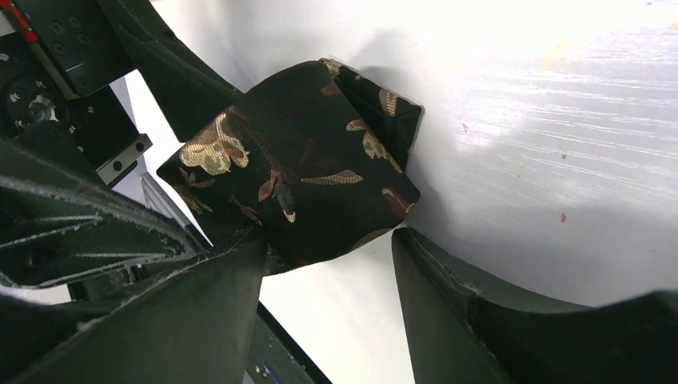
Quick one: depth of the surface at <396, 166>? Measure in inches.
5.1

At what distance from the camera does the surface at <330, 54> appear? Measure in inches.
6.3

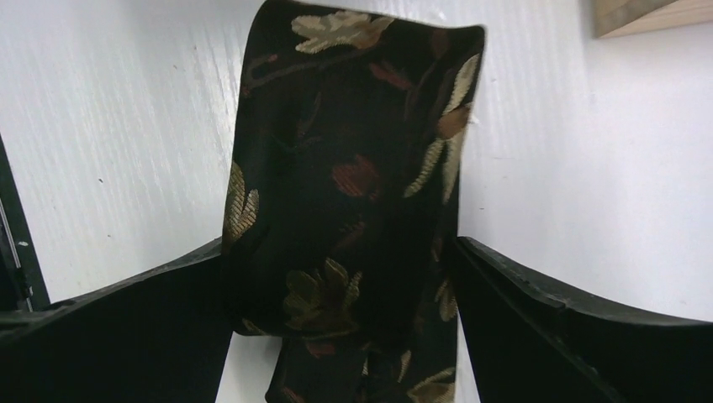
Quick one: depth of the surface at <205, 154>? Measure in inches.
5.9

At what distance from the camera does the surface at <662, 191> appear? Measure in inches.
5.9

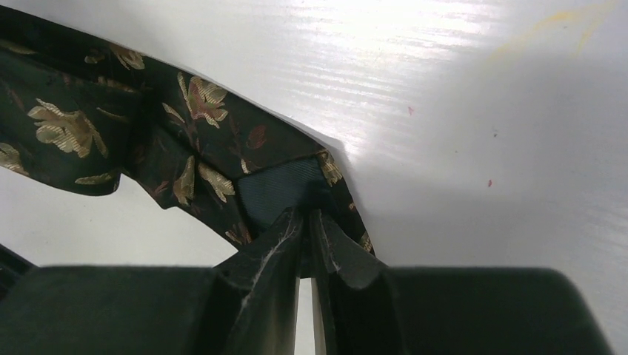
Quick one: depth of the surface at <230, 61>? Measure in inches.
5.8

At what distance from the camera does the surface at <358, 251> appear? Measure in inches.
3.6

